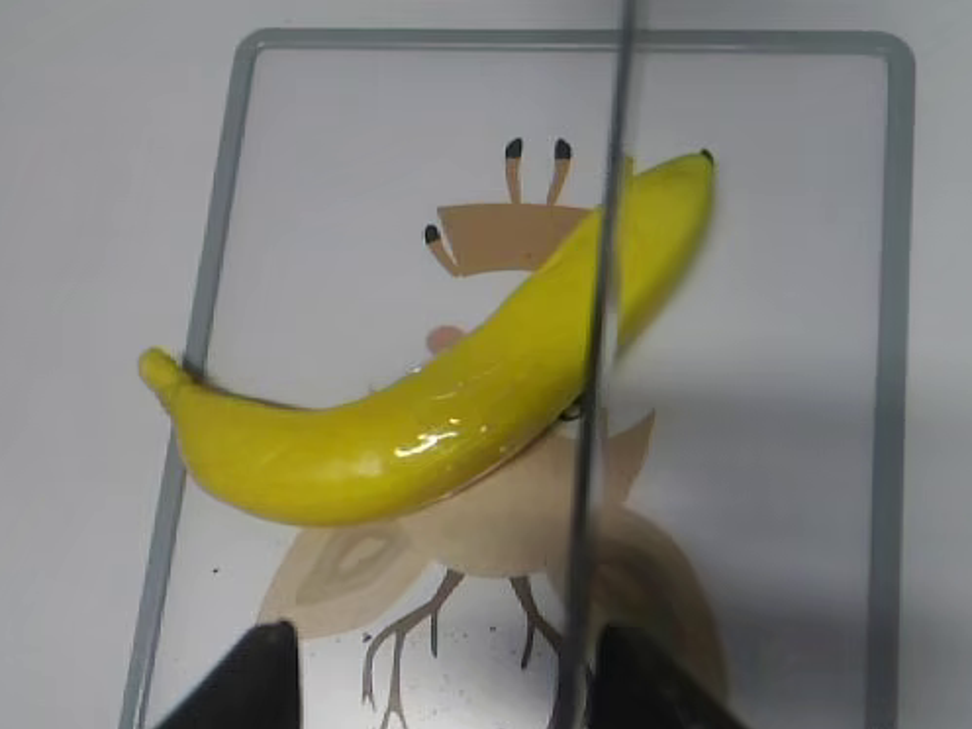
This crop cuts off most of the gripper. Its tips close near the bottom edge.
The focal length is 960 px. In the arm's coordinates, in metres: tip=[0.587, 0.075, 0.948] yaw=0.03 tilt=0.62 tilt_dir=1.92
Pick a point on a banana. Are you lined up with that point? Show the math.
Banana: at (385, 455)
Where the gripper would land, going straight down: (556, 683)
Error right in the picture ≈ -0.042 m
Error up in the picture ≈ 0.059 m
Picture right, in the arm's axes = (cos(yaw), sin(yaw)) = (cos(0.03), sin(0.03)) = (1.000, 0.030)
Picture up, in the arm's axes = (-sin(yaw), cos(yaw)) = (-0.030, 1.000)
Move = error right × picture right + error up × picture up = -0.042 × (1.000, 0.030) + 0.059 × (-0.030, 1.000) = (-0.044, 0.058) m
New position = tip + move = (0.587, 0.075) + (-0.044, 0.058) = (0.543, 0.133) m
Distance to move = √((-0.044)² + 0.058²) = 0.073 m
Lined up (within 0.02 m)? 0.073 ≥ 0.02, so no
